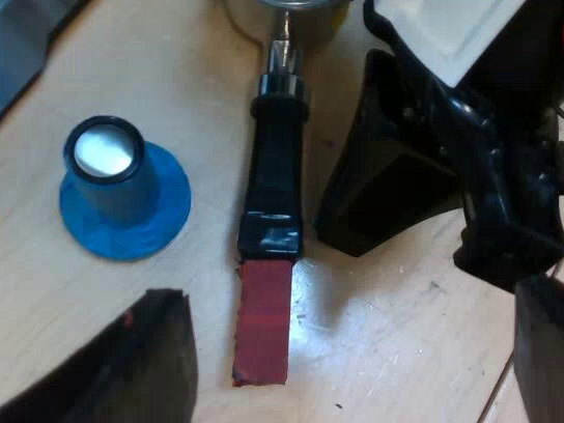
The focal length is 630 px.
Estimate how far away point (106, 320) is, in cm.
25.5
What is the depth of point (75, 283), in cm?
25.6
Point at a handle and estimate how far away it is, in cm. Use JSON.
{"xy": [271, 226], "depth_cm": 24.9}
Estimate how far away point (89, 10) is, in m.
0.29
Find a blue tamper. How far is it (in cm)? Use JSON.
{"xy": [125, 192], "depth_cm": 21.0}
